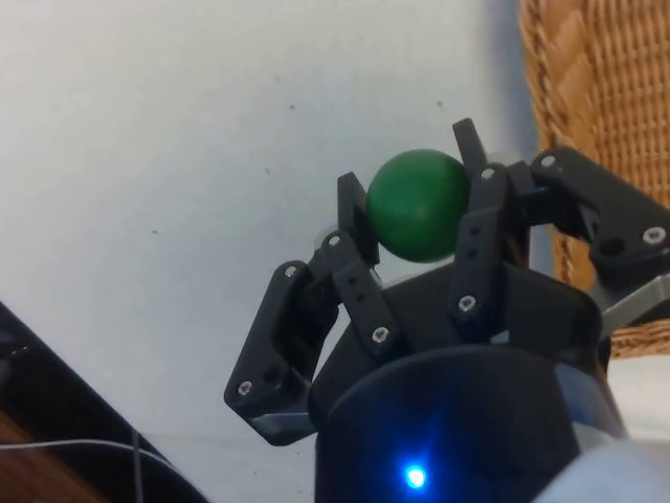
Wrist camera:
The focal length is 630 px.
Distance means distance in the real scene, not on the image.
Estimate the distance that separates the point at (x=3, y=291) and the point at (x=47, y=347). Reply in plain English. Answer: 7.7 centimetres
Pick the farther one: the point at (x=47, y=347) or the point at (x=177, y=114). Reply in plain English. Answer: the point at (x=47, y=347)
what is distance of the point at (x=241, y=100) to the camera
Reply in plain English. Answer: It's 41.4 centimetres away.
The point at (x=61, y=95): less than 20 centimetres from camera? Answer: Nope
